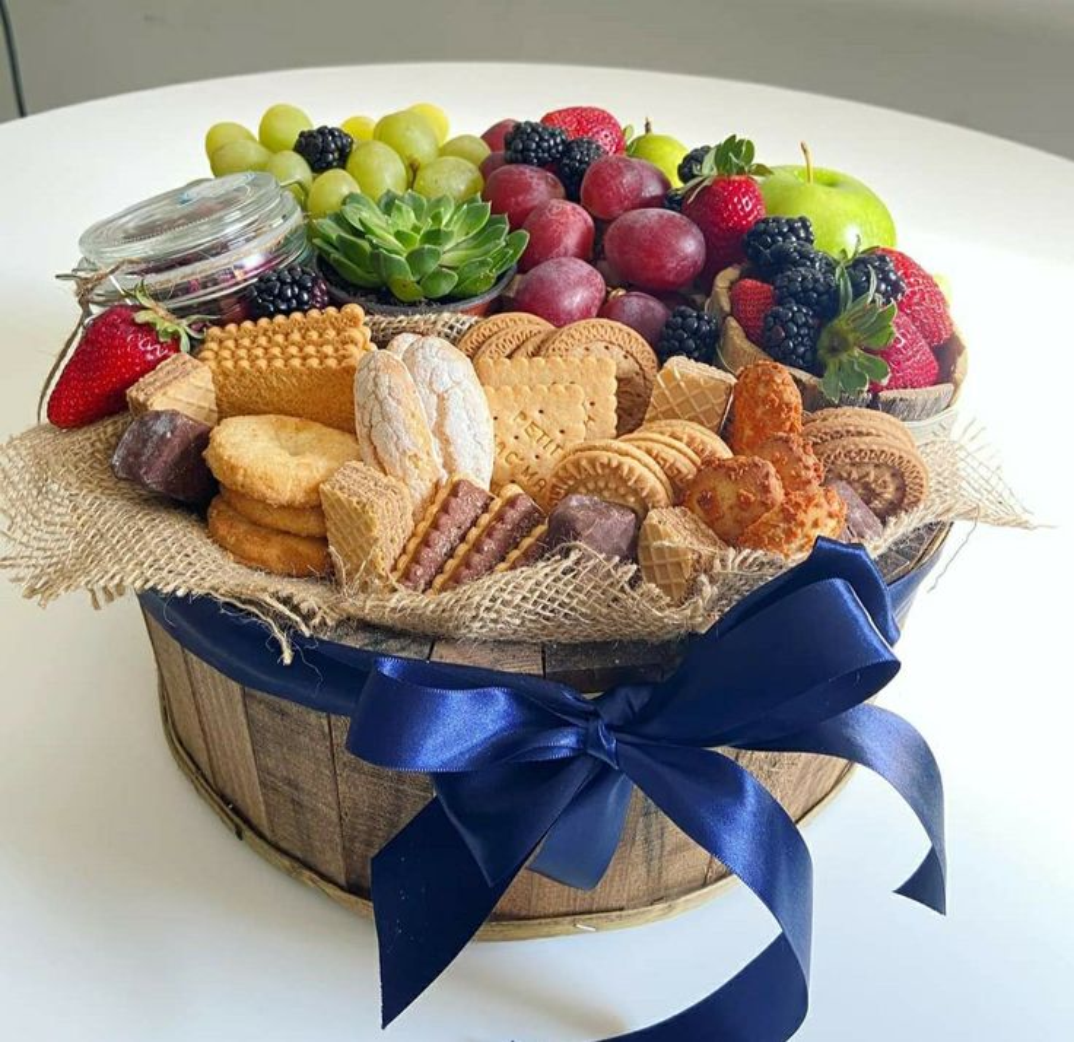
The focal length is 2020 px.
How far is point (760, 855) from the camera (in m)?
0.687
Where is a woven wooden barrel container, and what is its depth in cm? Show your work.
Position in the image: (371, 804)
Edge pixels: (178, 763), (832, 793)
Apparent size = sqrt((832 - 178)**2 + (793 - 763)**2) = 655 px
Real size ~ 24.6 cm
Distance from the camera = focal length * real size / apparent size = 2020 * 24.6 / 655 = 75.9 cm
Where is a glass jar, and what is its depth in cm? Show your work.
Position in the image: (199, 245)
Edge pixels: (76, 272), (304, 222)
Apparent size = sqrt((304 - 76)**2 + (272 - 222)**2) = 233 px
Real size ~ 9.9 cm
Distance from the camera = focal length * real size / apparent size = 2020 * 9.9 / 233 = 85.8 cm
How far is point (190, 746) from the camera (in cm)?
81.1
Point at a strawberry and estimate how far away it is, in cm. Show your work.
Position in the image: (725, 202)
Edge pixels: (711, 278), (734, 134)
Apparent size = sqrt((734 - 711)**2 + (278 - 134)**2) = 146 px
Real size ~ 6.6 cm
Distance from the camera = focal length * real size / apparent size = 2020 * 6.6 / 146 = 91.3 cm
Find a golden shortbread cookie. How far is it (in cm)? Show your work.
Position in the image: (289, 365)
Edge pixels: (212, 371), (369, 349)
Apparent size = sqrt((369 - 212)**2 + (371 - 349)**2) = 159 px
Real size ~ 6.2 cm
Distance from the camera = focal length * real size / apparent size = 2020 * 6.2 / 159 = 78.8 cm
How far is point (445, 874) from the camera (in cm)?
71.5
